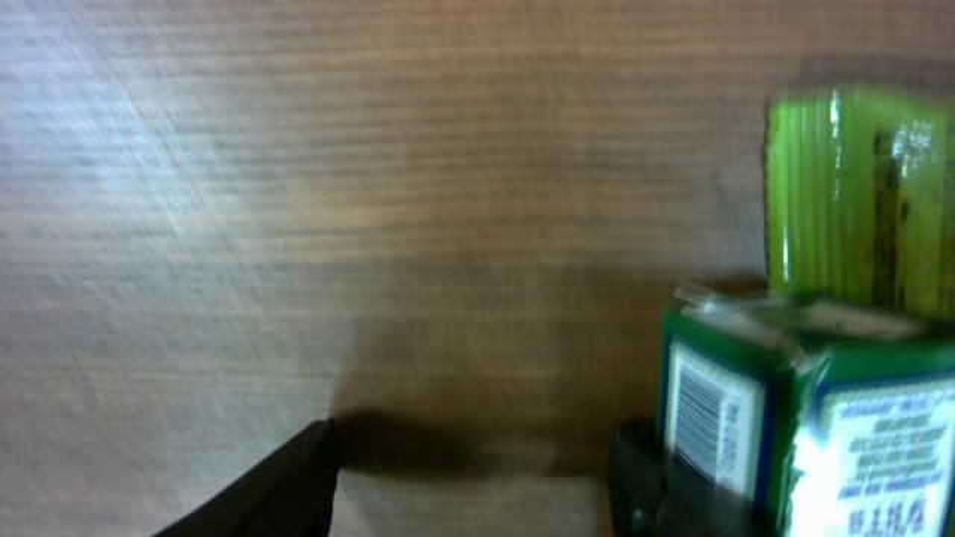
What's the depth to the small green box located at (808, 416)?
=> approx. 6.1 centimeters
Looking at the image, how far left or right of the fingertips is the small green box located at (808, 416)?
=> right 4.3 centimeters
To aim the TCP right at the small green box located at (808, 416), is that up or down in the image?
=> up
